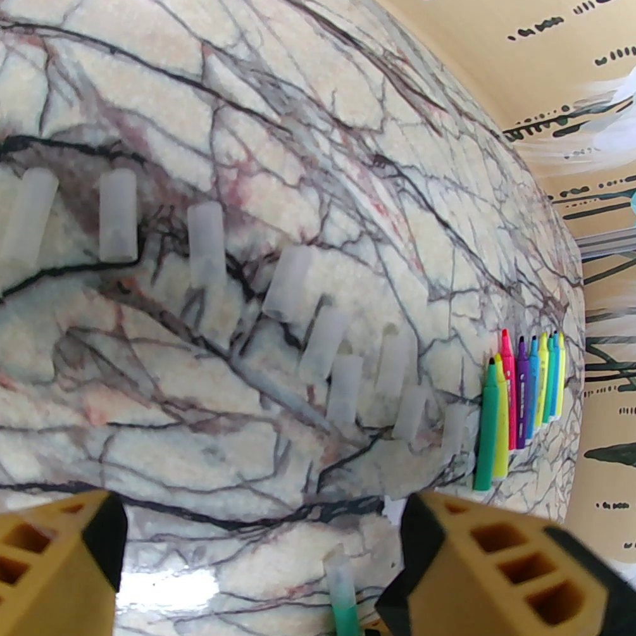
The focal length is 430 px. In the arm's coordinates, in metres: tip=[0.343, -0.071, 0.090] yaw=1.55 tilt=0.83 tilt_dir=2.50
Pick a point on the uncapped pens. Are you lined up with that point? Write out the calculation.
Uncapped pens: pixel (519, 402)
Spot straight below the gripper: (134, 448)
Offset right in the picture ≈ 0.375 m
Offset up in the picture ≈ -0.007 m (measured parallel to the ground, though from here the point appears above the landing spot)
Picture right, in the arm's axes = (cos(yaw), sin(yaw)) = (cos(1.55), sin(1.55)) = (0.021, 1.000)
Picture up, in the arm's axes = (-sin(yaw), cos(yaw)) = (-1.000, 0.021)
Move = offset right * picture right + offset up * picture up = 0.375 * (0.021, 1.000) + (-0.007) * (-1.000, 0.021) = (0.015, 0.375) m
Goal = tip + move = (0.343, -0.071) + (0.015, 0.375) = (0.358, 0.304) m
Length of the move = sqrt(0.015^2 + 0.375^2) = 0.375 m
Lined up (within 0.02 m)? 0.375 >= 0.02, so no
